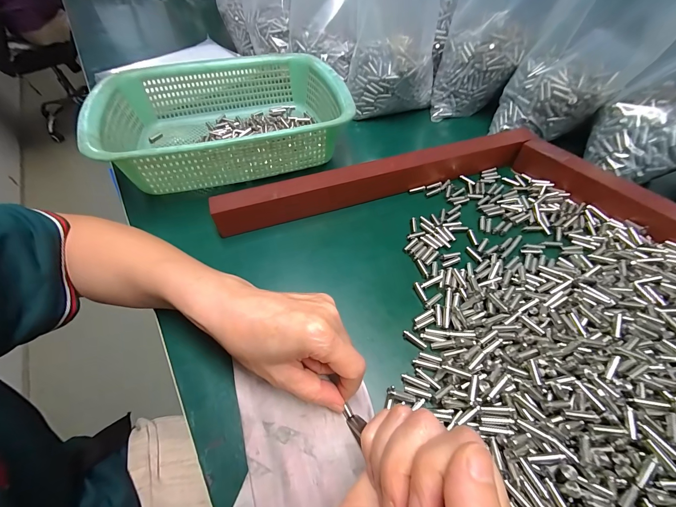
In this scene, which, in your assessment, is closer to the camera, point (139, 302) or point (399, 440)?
point (399, 440)

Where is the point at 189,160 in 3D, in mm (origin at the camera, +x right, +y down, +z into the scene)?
(-158, -99, 308)

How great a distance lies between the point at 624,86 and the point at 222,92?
518mm

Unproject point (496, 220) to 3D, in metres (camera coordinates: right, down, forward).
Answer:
(0.177, -0.036, 0.323)

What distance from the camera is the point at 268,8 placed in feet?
1.849

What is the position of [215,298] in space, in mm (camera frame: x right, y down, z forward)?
(-85, 31, 200)

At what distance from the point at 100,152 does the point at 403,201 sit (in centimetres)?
31.7

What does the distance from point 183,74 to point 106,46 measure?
0.580 m

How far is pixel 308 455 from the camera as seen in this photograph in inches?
7.59

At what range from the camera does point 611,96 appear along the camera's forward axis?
33.2 centimetres

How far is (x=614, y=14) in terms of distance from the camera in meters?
0.307

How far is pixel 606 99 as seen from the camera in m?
0.335

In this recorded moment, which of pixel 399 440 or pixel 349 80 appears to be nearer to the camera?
pixel 399 440

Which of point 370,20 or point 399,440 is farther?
point 370,20

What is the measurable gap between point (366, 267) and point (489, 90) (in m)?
0.350

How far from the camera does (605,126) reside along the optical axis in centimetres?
33.5

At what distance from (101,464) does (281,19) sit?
70.0cm

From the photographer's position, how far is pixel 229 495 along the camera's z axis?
0.183m

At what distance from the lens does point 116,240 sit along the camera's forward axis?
0.820 feet

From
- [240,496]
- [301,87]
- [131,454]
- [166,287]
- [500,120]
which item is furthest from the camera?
[301,87]

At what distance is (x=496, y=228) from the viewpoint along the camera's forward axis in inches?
12.39

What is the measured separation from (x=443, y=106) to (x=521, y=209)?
232 millimetres

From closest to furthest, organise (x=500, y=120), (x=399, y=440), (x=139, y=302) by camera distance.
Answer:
(x=399, y=440) → (x=139, y=302) → (x=500, y=120)
